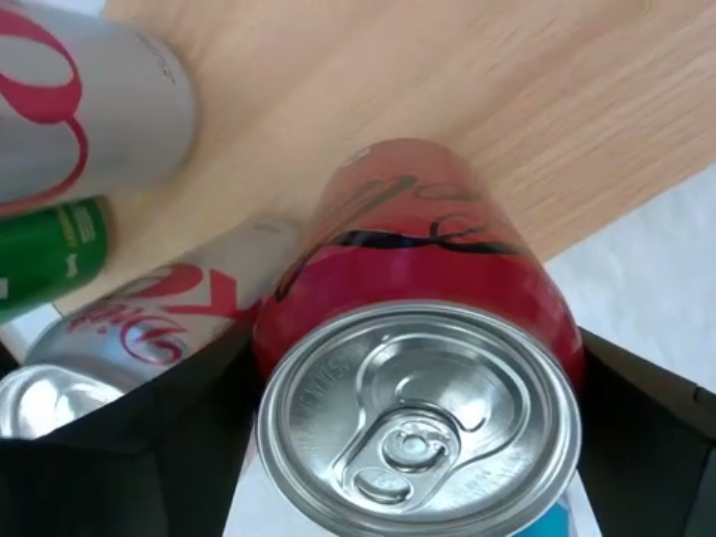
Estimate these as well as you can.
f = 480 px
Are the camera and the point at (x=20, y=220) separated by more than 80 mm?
yes
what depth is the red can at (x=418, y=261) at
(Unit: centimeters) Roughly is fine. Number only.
8
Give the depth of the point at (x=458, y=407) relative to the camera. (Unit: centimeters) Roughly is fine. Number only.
8
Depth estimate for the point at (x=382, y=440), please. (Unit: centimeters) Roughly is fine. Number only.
8
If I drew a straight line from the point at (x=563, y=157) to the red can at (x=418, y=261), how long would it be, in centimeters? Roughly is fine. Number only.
12
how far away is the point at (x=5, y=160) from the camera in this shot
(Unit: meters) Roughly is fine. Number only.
0.12
